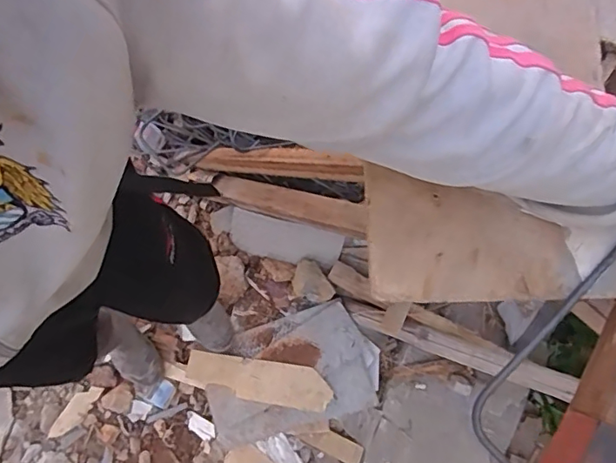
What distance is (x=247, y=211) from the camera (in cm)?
137.7

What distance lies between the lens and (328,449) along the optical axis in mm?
1350

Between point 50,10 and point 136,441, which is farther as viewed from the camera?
point 136,441

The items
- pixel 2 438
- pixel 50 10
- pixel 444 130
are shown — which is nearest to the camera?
pixel 50 10

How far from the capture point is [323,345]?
4.463 ft

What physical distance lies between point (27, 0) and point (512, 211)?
0.36m

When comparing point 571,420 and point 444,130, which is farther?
point 571,420

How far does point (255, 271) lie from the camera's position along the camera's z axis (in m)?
1.42

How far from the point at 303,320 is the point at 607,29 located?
104.7 cm

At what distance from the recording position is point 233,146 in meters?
1.15

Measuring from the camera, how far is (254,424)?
132.9 centimetres

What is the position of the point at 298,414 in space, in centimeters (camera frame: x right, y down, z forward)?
(-2.3, 45.5, 132.8)

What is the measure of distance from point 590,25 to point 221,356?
1.13 m

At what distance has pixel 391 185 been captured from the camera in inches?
16.17

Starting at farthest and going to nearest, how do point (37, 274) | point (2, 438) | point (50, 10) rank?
point (2, 438) → point (37, 274) → point (50, 10)

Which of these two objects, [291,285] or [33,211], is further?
[291,285]

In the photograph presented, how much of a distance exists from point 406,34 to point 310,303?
1166 millimetres

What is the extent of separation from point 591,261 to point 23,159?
1.287ft

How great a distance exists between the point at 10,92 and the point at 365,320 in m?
1.25

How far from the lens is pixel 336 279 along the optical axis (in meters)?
1.36

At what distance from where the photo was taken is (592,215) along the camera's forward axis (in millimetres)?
391

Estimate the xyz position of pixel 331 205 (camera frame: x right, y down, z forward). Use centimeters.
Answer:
(5.1, -5.5, 114.8)

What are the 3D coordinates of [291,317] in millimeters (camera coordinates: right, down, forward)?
(-44, 223, 1390)
